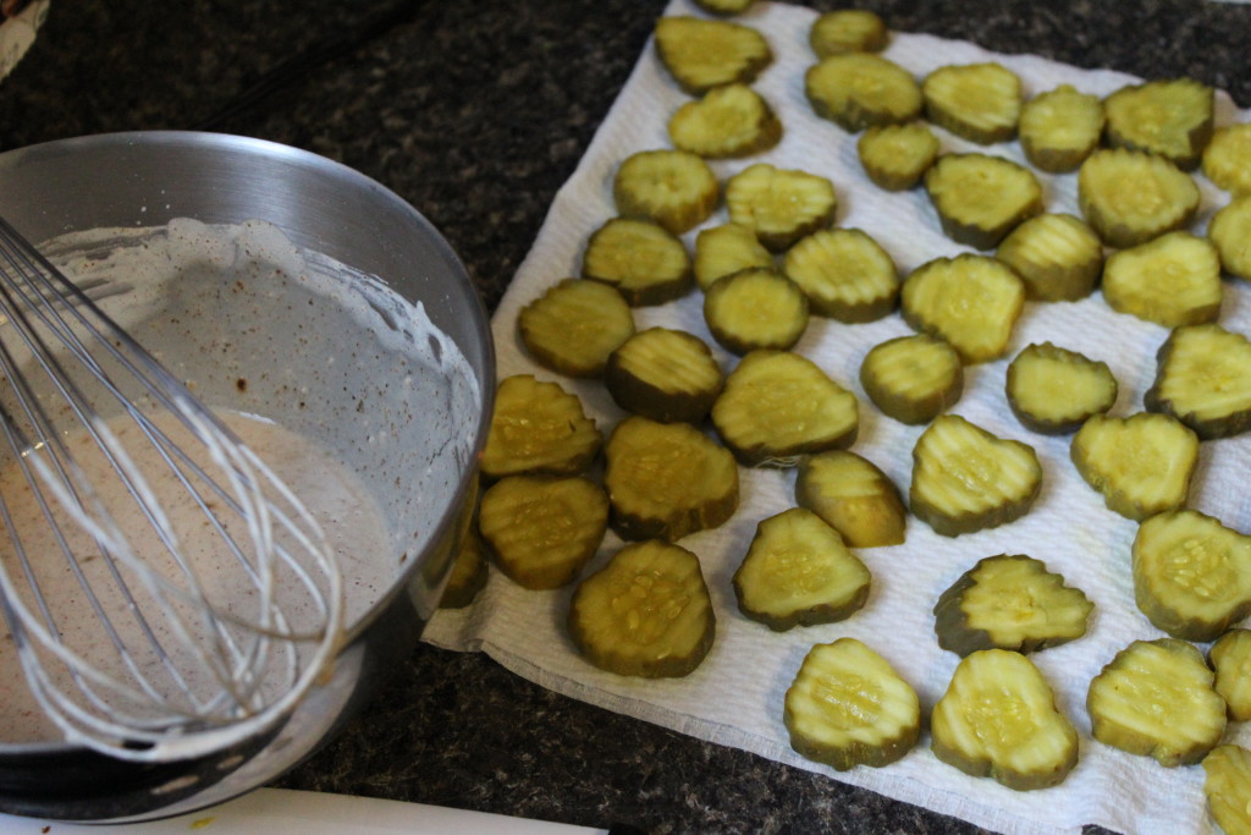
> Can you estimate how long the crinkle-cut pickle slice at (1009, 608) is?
3.7 centimetres
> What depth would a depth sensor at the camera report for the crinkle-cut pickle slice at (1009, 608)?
44.2 centimetres
